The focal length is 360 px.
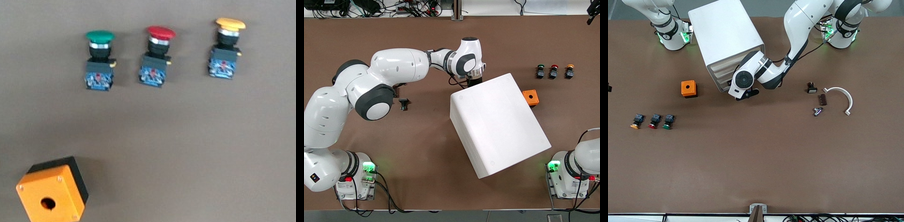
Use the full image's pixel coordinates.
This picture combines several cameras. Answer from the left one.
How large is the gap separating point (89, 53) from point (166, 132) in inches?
6.36

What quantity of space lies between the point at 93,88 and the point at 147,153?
135 millimetres

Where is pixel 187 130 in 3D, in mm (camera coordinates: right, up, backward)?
(61, -29, -549)

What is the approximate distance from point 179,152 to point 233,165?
8.8cm

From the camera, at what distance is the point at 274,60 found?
50.4 cm

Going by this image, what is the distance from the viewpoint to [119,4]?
49.6 cm

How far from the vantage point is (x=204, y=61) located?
1.682 feet

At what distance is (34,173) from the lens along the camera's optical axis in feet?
1.82

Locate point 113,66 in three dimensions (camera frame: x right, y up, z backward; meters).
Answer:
(-0.046, 0.061, -0.503)

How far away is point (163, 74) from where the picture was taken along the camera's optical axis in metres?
0.50

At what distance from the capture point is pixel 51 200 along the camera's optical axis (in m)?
0.55

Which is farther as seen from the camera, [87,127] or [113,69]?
[87,127]

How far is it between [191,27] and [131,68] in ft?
0.34

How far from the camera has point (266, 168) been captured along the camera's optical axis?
0.56 metres

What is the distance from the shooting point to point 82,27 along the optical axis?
1.674 feet

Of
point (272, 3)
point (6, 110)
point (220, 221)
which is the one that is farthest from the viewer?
point (220, 221)

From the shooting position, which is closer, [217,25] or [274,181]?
[217,25]

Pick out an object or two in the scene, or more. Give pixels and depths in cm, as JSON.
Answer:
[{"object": "button", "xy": [99, 57], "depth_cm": 50.4}]
